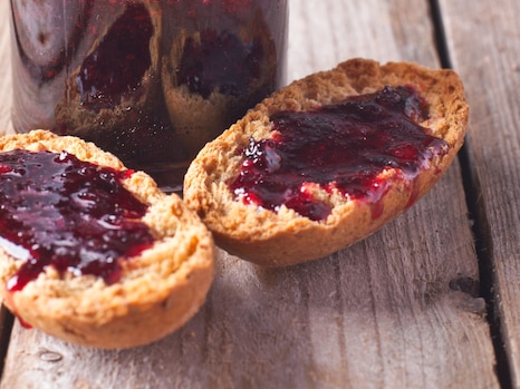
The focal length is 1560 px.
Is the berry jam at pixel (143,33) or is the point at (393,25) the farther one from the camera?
The point at (393,25).
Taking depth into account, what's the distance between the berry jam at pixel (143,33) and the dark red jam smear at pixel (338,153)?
2 in.
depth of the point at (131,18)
15 in.
